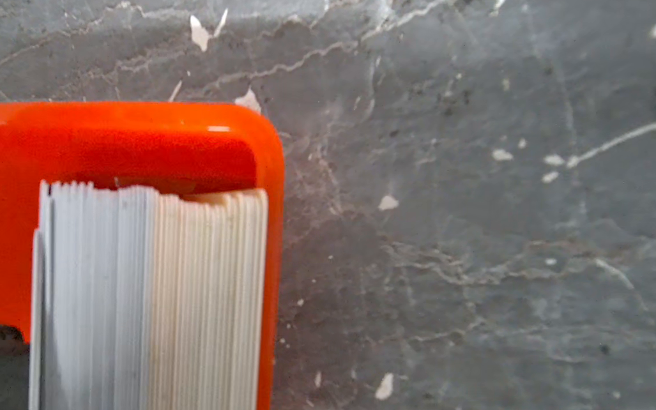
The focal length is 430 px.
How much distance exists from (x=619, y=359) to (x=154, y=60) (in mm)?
139

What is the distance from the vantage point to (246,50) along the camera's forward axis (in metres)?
0.122

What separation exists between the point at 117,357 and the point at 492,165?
94 mm

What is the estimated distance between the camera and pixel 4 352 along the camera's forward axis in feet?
0.277

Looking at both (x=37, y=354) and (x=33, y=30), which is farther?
(x=33, y=30)

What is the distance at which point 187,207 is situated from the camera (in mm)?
75

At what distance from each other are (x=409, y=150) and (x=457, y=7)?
32 mm

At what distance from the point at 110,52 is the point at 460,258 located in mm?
115

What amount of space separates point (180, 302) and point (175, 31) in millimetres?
84

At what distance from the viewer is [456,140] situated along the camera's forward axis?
0.377ft

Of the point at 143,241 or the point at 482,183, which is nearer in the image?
the point at 143,241

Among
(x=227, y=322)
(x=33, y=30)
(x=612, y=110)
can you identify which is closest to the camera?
(x=227, y=322)

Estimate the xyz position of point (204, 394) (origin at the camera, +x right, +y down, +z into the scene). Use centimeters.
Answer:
(-2.3, 3.3, 7.4)

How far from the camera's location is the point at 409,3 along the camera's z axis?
117 mm

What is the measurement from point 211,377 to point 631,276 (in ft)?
0.308

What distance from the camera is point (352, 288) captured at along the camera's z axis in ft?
0.383

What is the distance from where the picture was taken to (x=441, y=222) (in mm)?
115

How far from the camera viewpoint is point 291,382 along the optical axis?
0.387ft

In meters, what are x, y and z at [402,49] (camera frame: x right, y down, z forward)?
(0.017, -0.035, 0.117)

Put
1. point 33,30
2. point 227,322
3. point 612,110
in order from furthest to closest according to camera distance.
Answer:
point 33,30, point 612,110, point 227,322

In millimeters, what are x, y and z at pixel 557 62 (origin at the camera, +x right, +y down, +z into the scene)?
(49, -29, 113)

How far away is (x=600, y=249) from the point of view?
11.0 cm

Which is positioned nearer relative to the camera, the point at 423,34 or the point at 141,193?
the point at 141,193
